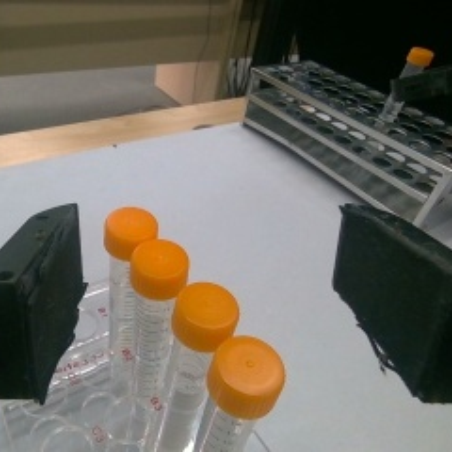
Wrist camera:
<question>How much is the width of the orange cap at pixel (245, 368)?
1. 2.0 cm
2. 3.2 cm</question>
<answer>1.</answer>
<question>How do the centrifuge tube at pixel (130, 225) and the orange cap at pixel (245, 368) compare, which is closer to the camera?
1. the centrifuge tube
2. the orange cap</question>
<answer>2.</answer>
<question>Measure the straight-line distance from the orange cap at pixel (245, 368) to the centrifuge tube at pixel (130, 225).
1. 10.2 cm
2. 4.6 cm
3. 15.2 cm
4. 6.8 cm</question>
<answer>4.</answer>
